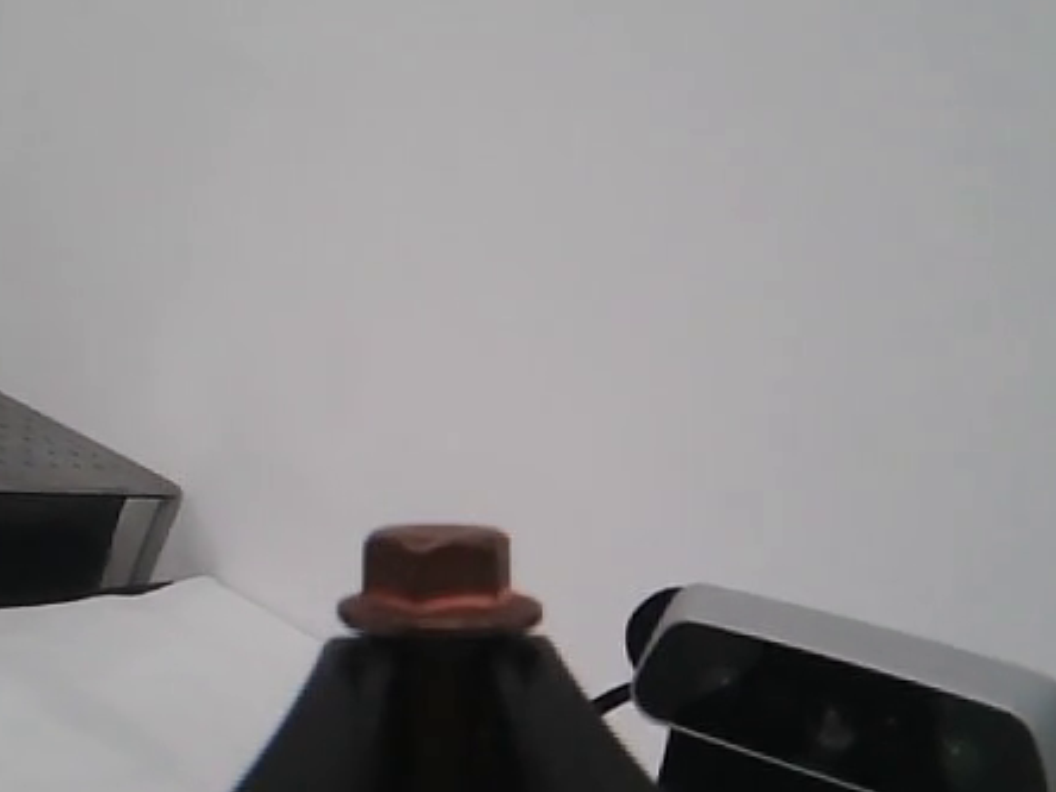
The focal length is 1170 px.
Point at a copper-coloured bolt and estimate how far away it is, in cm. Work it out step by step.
Pixel: (434, 576)
Opposite edges: (440, 526), (440, 633)
Size in pixels = 633 − 526 = 107 px
Real size ≈ 1.0 cm
Depth = focal length × real size ÷ size in pixels = 1170 × 1.0 ÷ 107 = 10.9 cm
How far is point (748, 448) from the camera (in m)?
0.741
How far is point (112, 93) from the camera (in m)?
0.954
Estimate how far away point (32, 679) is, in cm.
61.5
